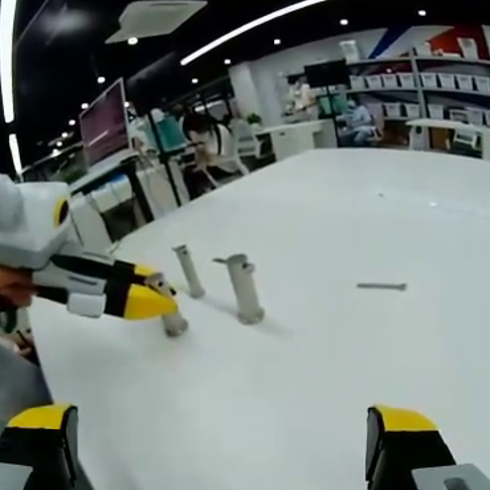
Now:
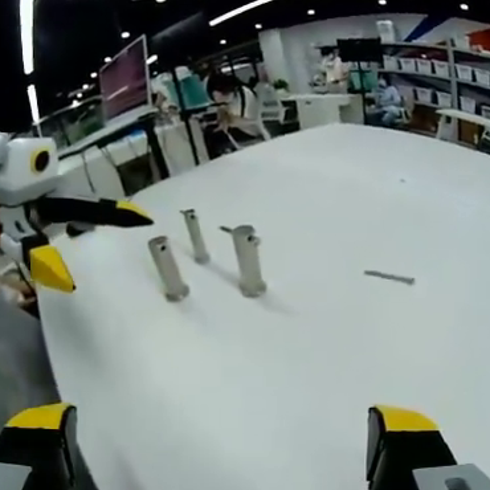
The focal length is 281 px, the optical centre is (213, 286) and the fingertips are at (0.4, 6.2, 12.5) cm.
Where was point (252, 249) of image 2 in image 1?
[247, 277]
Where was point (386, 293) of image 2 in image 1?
[378, 303]
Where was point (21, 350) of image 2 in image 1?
[22, 393]
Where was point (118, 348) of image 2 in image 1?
[123, 385]
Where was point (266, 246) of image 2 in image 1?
[259, 274]
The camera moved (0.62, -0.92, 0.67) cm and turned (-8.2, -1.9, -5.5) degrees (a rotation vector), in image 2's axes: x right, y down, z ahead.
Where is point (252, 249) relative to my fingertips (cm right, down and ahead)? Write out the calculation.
In image 1: (247, 277)
Lens distortion: small
With the camera's turn undone = (247, 277) rotated by (8.2, 1.9, 5.5) degrees = (260, 240)
Parallax in y = 240 - 249 = -9 px, too small to triangulate
Estimated depth ≈ 22.9 cm
Right of the camera = (x - centre x) × depth / focal length = (252 - 213) × 22.9 / 281 = 3.2 cm
Down from the camera = (y - centre y) × depth / focal length = (249 - 286) × 22.9 / 281 = -3.0 cm
From the fingertips = (right, down, depth) - fingertips = (3.2, -3.0, 22.9) - (0.4, 6.2, 12.5) = (2.8, -9.2, 10.4) cm
Between the fingers? no
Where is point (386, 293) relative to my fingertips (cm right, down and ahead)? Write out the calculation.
In image 1: (378, 303)
Lens distortion: too large to triangulate
Estimated depth ≈ 22.2 cm
Right of the camera ≈ 15.8 cm
Down from the camera ≈ 0.7 cm
From the fingertips = (right, down, depth) - fingertips = (15.8, 0.7, 22.2) - (0.4, 6.2, 12.5) = (15.4, -5.5, 9.7) cm
Between the fingers? no
